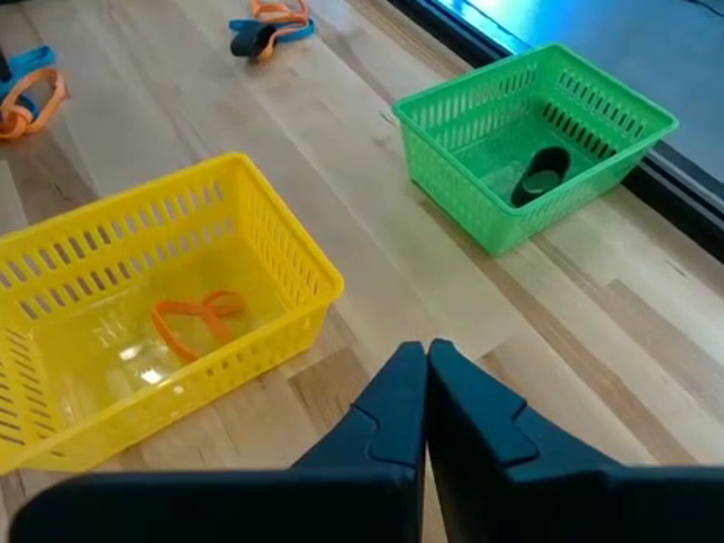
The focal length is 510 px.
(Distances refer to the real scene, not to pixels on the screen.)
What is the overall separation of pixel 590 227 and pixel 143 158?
311 mm

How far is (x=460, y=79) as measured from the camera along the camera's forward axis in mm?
334

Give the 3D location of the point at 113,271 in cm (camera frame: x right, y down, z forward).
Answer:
(-13.5, 0.0, 28.0)

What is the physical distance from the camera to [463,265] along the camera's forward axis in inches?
12.31

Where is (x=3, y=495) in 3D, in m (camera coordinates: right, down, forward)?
(-0.158, 0.099, 0.228)

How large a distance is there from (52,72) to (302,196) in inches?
9.46

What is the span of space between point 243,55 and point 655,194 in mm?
335

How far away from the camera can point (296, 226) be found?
25.1 cm

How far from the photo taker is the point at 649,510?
0.034 m

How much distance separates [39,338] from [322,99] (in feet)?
0.855

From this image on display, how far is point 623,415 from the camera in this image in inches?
10.12

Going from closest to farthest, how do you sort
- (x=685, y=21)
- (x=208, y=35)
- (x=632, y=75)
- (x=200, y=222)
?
(x=200, y=222) → (x=208, y=35) → (x=632, y=75) → (x=685, y=21)

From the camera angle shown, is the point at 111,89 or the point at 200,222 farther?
the point at 111,89

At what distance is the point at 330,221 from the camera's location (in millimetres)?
331

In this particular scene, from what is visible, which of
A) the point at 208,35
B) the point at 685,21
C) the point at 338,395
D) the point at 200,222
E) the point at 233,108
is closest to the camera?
the point at 338,395

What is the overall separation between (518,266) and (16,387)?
0.270 m

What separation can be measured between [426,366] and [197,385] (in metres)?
0.164

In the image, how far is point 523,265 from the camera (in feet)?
1.029

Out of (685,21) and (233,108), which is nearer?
(233,108)

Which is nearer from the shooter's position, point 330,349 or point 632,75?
point 330,349

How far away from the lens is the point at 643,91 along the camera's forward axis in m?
1.940

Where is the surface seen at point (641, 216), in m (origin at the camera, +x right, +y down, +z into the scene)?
(0.193, -0.038, 0.341)

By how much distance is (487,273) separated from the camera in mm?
310
